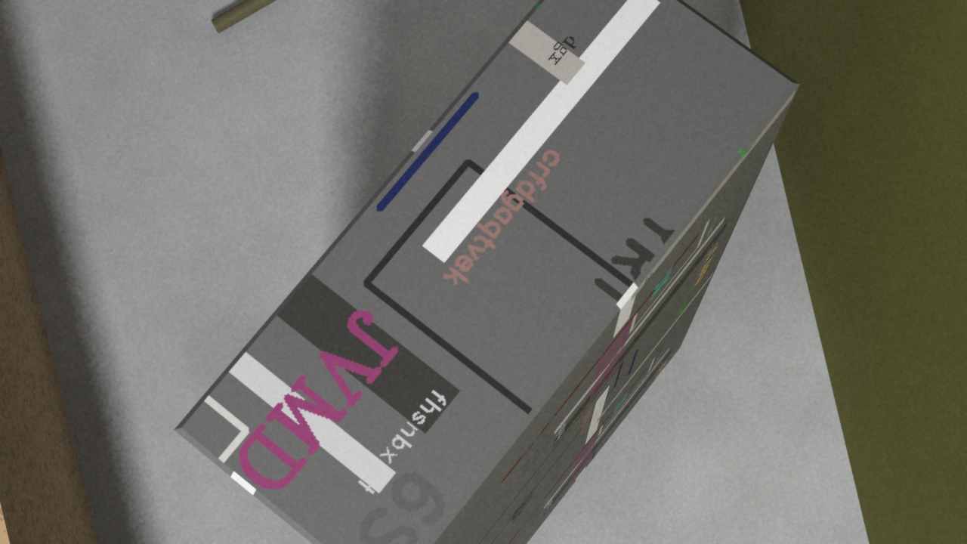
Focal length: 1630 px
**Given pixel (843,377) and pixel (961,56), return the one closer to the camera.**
pixel (961,56)

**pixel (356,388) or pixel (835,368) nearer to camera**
pixel (356,388)

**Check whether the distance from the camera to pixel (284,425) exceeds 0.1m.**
yes

